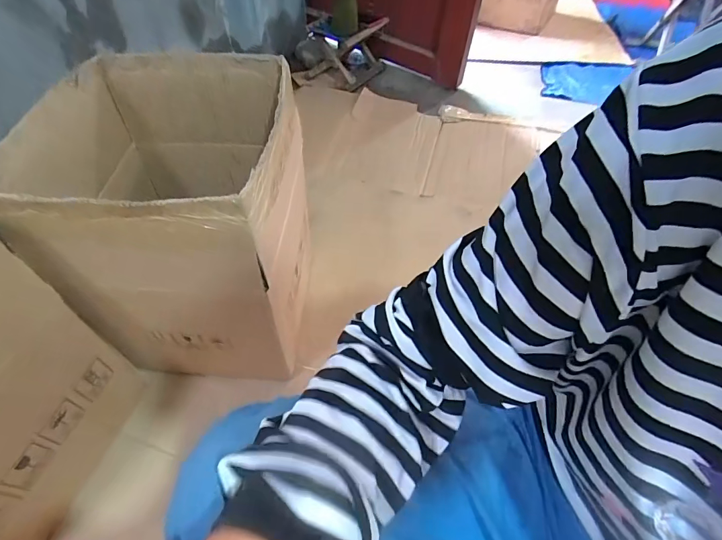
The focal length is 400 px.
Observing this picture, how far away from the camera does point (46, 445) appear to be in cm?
53.9

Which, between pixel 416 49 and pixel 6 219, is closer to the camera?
pixel 6 219

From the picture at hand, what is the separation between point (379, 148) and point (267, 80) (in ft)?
2.085

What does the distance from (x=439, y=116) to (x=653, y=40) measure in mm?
1030

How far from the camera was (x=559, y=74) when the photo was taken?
1495 millimetres

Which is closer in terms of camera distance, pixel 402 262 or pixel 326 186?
pixel 402 262

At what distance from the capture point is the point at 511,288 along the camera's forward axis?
0.709ft

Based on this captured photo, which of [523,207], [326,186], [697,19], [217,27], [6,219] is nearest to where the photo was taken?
[523,207]

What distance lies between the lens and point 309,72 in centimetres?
141.2

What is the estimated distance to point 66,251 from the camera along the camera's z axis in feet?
1.485

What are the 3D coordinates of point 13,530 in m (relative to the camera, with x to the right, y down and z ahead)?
(-0.479, 0.360, 0.527)

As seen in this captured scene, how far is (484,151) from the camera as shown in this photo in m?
1.198

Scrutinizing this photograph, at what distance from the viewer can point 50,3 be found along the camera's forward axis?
0.752m

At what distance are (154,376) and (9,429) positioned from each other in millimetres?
269

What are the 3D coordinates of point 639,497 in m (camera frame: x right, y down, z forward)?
(0.150, 0.123, 0.227)

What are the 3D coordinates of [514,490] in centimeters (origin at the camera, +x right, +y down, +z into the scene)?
(13.2, 19.1, 35.8)

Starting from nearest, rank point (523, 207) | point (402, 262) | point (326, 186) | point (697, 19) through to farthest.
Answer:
point (523, 207)
point (402, 262)
point (326, 186)
point (697, 19)

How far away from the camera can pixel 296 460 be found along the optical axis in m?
0.201

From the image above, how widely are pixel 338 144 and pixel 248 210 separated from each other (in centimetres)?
82.1

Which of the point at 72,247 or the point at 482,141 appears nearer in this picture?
the point at 72,247

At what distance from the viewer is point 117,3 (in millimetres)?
895

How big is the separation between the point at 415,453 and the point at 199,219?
318 millimetres

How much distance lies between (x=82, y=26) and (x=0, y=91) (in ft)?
0.815
